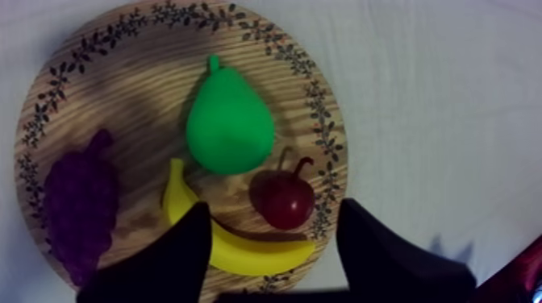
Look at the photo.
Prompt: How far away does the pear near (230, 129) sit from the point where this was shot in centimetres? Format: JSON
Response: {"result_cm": 23.0}

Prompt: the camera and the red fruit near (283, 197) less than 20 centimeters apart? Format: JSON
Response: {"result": false}

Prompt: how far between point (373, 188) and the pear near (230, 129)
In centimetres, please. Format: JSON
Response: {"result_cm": 20.0}

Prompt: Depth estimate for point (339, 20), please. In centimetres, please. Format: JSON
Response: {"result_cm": 30.8}

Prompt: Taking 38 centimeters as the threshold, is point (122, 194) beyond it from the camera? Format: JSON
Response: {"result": false}

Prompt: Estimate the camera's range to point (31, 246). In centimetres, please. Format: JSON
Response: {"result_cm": 24.0}

